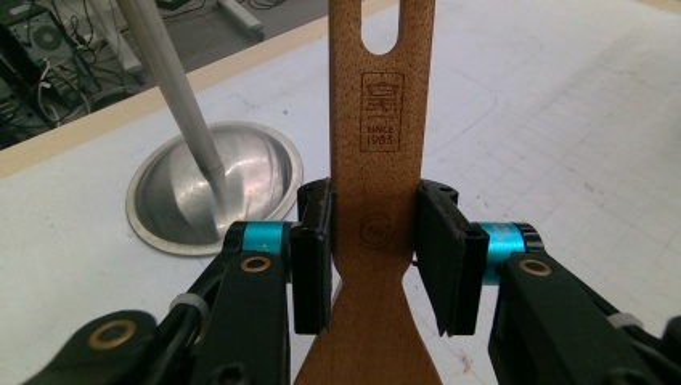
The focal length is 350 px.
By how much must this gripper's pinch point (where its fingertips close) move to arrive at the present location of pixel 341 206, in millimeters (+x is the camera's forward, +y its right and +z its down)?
(-20, -9, -4)

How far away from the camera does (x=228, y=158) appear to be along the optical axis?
310 millimetres

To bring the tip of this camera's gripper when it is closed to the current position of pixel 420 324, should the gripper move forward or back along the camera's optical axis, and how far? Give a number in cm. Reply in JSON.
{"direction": "forward", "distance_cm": 11.2}

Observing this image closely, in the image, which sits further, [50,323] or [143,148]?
[143,148]

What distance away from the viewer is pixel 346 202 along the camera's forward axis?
3.69 inches

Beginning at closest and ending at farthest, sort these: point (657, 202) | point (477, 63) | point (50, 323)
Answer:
point (50, 323)
point (657, 202)
point (477, 63)

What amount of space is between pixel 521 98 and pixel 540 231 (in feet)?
0.545

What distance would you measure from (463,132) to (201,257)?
25.6 centimetres

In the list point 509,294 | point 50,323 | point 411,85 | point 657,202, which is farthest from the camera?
point 657,202

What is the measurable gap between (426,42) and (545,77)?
37.1 cm

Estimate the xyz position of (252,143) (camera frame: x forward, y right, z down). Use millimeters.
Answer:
(323, -81, -45)

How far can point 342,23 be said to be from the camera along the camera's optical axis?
89 mm

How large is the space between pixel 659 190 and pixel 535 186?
0.329 ft

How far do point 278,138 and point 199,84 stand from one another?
0.459ft

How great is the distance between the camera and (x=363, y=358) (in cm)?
9.5

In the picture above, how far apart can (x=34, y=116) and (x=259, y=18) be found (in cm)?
108.5

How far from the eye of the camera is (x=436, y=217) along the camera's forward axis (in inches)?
3.22

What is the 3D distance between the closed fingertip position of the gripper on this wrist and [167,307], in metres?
0.190

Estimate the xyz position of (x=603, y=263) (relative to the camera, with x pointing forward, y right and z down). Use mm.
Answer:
(248, 188, 51)

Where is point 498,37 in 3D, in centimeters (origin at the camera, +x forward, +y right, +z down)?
(43.9, 20.0, -19.7)

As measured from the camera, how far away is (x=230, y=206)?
11.00 inches

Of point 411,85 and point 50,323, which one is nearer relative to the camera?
point 411,85

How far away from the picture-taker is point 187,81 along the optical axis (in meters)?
0.227

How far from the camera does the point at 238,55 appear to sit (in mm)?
427

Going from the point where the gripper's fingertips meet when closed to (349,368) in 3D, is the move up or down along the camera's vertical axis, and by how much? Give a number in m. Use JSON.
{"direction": "down", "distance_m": 0.041}

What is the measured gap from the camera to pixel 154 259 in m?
0.258
